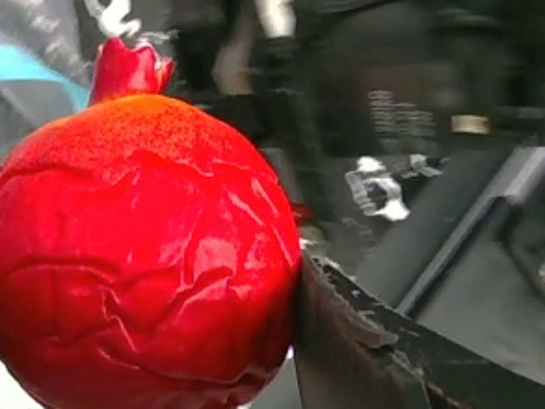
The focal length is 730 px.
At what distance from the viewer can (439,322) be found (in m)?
0.414

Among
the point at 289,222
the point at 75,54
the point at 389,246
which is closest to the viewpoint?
the point at 289,222

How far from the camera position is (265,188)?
5.27 inches

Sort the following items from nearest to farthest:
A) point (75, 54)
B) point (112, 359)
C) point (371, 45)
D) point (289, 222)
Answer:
point (112, 359)
point (289, 222)
point (371, 45)
point (75, 54)

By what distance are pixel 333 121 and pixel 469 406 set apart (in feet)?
0.465

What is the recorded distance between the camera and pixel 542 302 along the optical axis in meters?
0.455

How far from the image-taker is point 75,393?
12.0 centimetres

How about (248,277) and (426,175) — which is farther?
(426,175)

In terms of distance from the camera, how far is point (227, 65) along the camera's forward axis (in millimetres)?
191

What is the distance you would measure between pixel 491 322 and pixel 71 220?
0.356m

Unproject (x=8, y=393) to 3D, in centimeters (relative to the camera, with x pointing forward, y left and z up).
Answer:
(28.5, 10.7, -7.7)

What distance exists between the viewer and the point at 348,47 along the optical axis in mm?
205

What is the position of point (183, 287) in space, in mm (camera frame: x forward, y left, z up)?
(116, 14, -13)

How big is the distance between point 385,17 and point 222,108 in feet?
0.169

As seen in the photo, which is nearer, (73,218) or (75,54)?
(73,218)

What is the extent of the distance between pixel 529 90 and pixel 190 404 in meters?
0.126

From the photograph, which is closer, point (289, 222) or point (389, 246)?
point (289, 222)

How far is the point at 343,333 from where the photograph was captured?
11.1 centimetres

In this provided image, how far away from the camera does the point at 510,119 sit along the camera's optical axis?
20.3cm

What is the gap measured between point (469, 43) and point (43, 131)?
117mm

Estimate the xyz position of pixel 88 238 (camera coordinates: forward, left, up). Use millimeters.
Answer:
(115, 30, -6)

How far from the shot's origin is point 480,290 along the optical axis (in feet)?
1.421

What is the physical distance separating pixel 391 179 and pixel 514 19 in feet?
0.746
